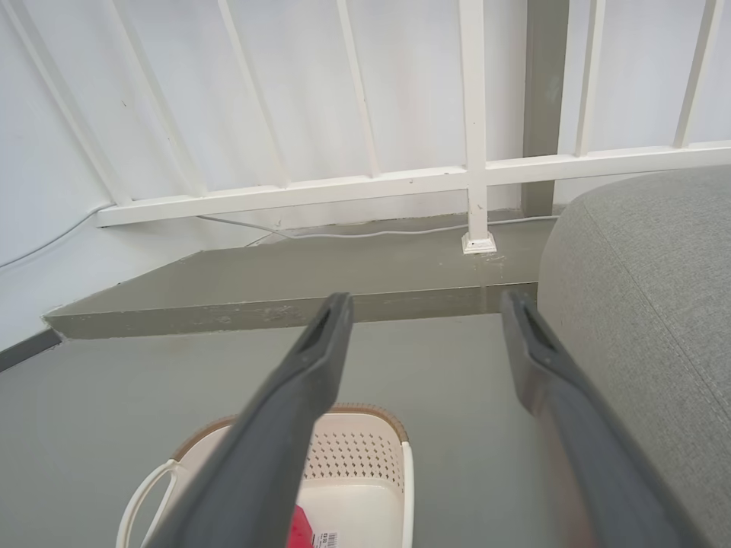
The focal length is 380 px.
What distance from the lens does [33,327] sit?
944mm

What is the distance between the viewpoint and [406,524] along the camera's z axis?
32.6 cm

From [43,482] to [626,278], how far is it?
89.4 cm

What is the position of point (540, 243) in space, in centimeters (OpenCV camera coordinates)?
(38.8, -6.8, 79.3)

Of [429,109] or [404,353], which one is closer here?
[404,353]

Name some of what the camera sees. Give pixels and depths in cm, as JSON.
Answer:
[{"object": "basket", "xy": [360, 457], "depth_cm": 49.9}]

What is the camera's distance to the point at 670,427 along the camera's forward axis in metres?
0.22

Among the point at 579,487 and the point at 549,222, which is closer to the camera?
the point at 579,487

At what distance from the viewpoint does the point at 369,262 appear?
33.79 inches

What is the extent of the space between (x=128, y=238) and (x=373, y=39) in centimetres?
75.5

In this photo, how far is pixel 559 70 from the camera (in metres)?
0.76

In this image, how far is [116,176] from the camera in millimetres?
870

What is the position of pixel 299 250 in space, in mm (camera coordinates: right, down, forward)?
(-164, -58, 974)

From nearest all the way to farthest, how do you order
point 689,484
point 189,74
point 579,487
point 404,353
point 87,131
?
point 579,487 → point 689,484 → point 404,353 → point 87,131 → point 189,74

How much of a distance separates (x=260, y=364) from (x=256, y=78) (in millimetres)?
539

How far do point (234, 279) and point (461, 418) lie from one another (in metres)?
0.61

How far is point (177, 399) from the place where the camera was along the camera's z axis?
74.1 cm

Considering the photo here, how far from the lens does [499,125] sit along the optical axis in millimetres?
905
